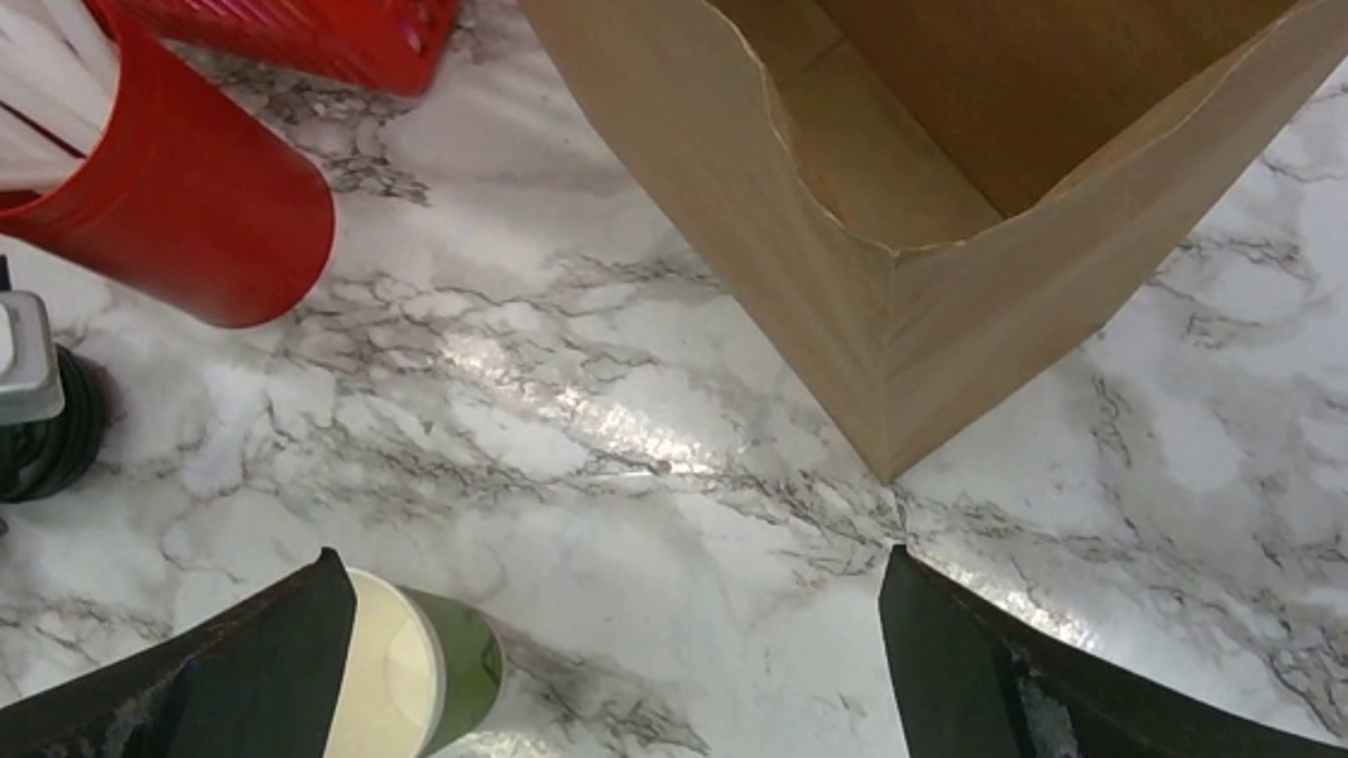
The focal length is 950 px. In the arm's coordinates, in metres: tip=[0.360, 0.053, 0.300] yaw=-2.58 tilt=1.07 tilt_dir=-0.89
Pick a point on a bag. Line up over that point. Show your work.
Bag: at (936, 113)
Where the gripper would land: (769, 618)
Error right in the image ≈ 0.083 m
Error up in the image ≈ 0.220 m
Image right, in the arm's axes = (cos(yaw), sin(yaw)) = (cos(-2.58), sin(-2.58)) = (-0.846, -0.533)
Image up, in the arm's axes = (-sin(yaw), cos(yaw)) = (0.533, -0.846)
Move = error right × image right + error up × image up = 0.083 × (-0.846, -0.533) + 0.220 × (0.533, -0.846) = (0.047, -0.230) m
New position = tip + move = (0.360, 0.053) + (0.047, -0.230) = (0.407, -0.177) m
Length of the move = √(0.047² + (-0.230)²) = 0.235 m
Lined up to begin with (within 0.02 m)? 0.235 ≥ 0.02, so no
